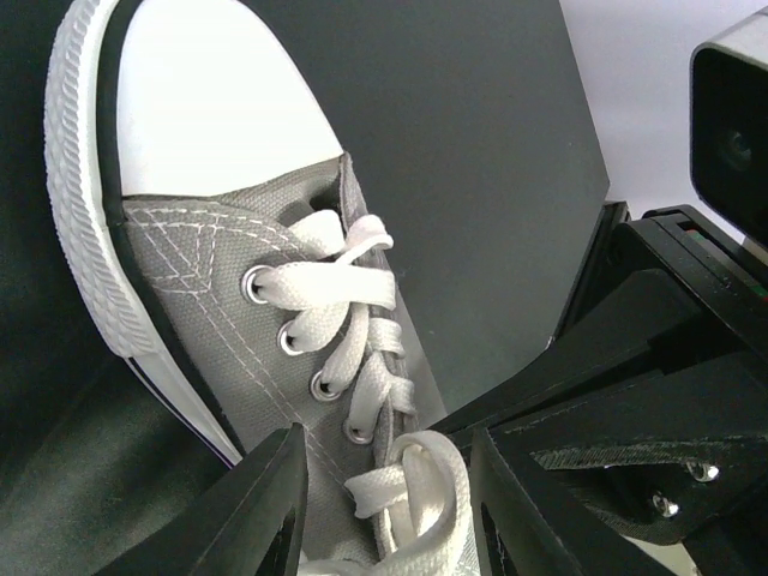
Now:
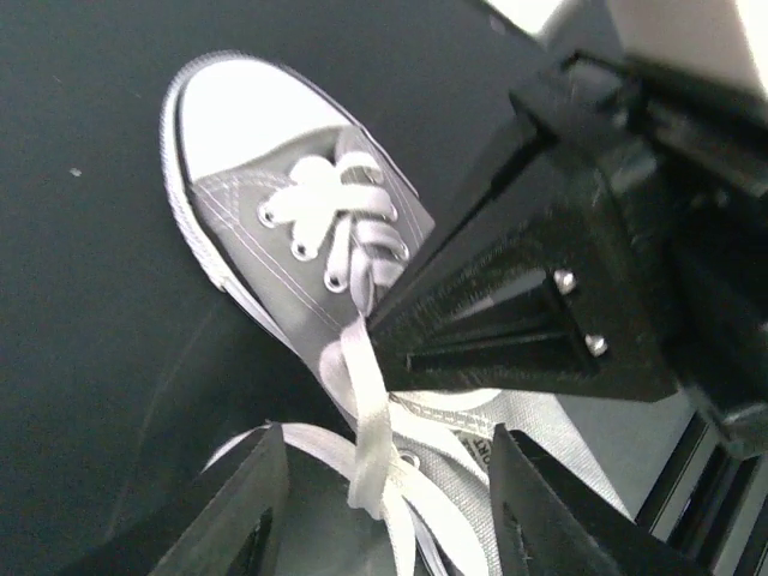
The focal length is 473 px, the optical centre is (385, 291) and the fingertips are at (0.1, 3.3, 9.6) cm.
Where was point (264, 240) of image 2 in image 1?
[244, 323]
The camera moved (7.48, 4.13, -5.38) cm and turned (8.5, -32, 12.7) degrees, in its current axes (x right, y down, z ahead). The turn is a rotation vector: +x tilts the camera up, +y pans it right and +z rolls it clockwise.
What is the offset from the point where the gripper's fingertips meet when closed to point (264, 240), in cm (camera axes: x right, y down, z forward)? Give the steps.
In image 1: (244, 323)
Lens distortion: small
Without the rotation = (244, 323) rotated by (-8.5, 32, -12.7) degrees = (533, 397)
Shift in x = 533 - 264 = 269 px
Pixels from centre = 533 - 385 = 148 px
Depth = (focal length * move right - pixels from centre * move ahead) / shift = (473 * 7.48 - 148 * (-5.38)) / 269 = (3538.04 - (-796.24)) / 269 = 4334.28 / 269 = 16.1 cm
Right of the camera = (x - centre x) * depth / focal length = (264 - 385) * 16.1 / 473 = -4.1 cm
Down from the camera = (y - centre y) * depth / focal length = (240 - 291) * 16.1 / 473 = -1.7 cm
Offset = (right, down, depth) - fingertips = (-4.1, -1.7, 16.1) - (0.1, 3.3, 9.6) = (-4.2, -5.0, 6.5) cm
Between the fingers? no
